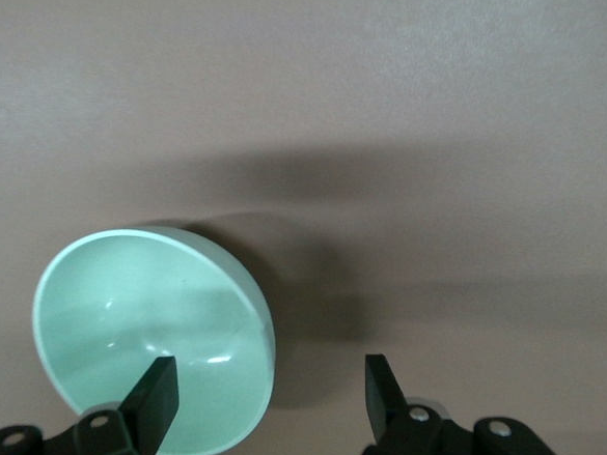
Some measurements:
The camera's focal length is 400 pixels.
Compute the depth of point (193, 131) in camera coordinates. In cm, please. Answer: It's 22.5 centimetres away.
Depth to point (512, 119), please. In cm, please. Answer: I'd estimate 19.4 centimetres.
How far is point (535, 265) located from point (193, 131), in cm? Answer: Straight line: 20.0 centimetres.
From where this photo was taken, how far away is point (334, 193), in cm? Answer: Somewhere near 22.1 centimetres.
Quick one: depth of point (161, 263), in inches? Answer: 9.6 inches, roughly.
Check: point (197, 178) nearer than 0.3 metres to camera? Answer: yep
